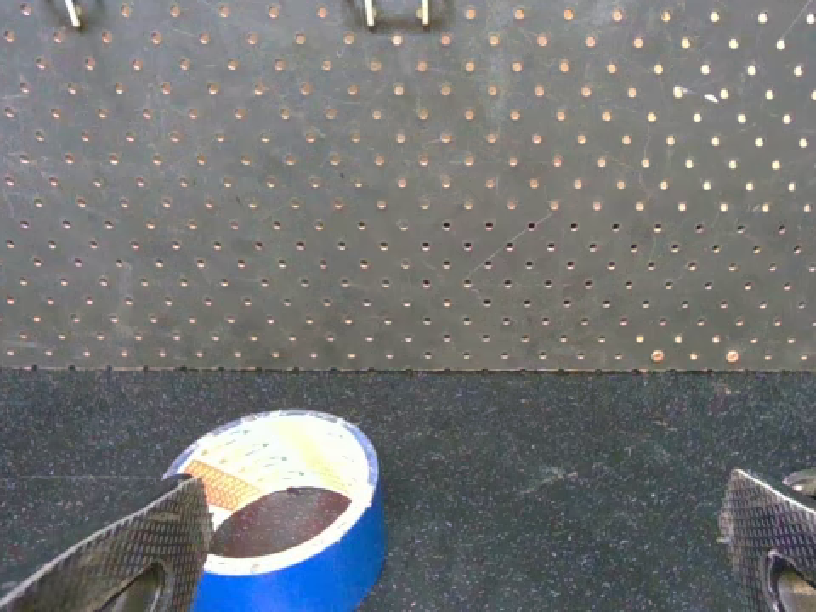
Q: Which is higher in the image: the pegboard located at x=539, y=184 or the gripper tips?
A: The pegboard located at x=539, y=184.
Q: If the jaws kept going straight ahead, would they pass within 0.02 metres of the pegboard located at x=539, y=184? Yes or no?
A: No.
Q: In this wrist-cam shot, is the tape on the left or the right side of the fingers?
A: Left.
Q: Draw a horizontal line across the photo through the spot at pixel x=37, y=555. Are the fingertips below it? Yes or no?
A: No.
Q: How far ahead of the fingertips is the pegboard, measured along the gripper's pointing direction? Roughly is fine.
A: 0.25 metres.
